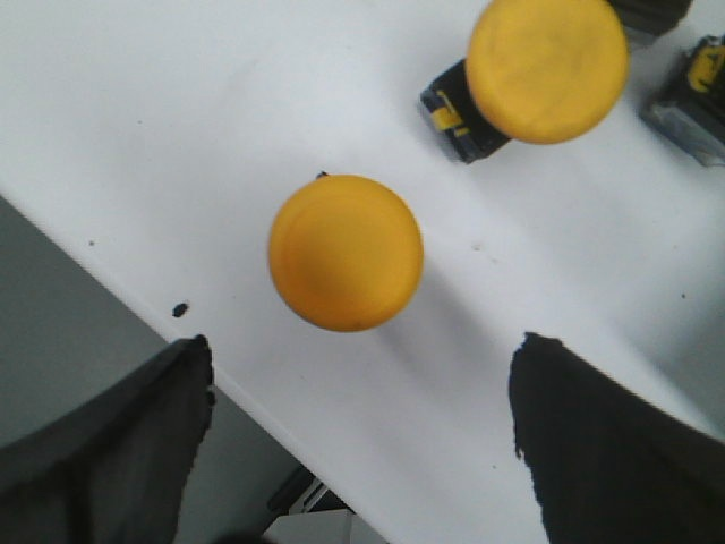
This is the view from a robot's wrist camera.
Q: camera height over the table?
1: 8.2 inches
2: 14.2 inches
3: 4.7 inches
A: 1
